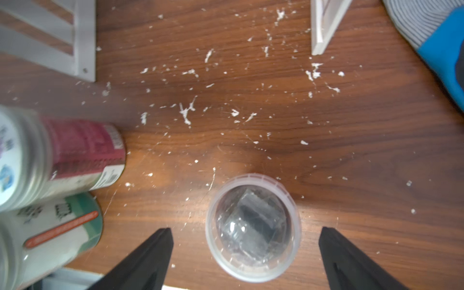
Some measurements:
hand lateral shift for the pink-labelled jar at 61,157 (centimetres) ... 17.1 left
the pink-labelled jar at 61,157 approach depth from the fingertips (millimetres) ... 66
